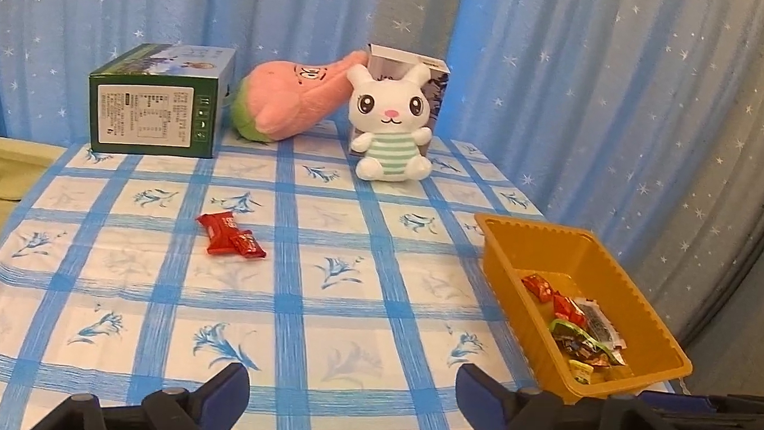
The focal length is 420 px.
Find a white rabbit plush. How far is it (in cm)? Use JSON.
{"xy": [391, 112], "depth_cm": 59.5}
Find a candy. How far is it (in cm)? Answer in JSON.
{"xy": [537, 284], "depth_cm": 50.6}
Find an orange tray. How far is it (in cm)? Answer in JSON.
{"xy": [572, 259], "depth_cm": 56.2}
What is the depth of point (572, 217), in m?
1.005
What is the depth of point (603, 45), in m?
0.722
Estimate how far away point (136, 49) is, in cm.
63.5
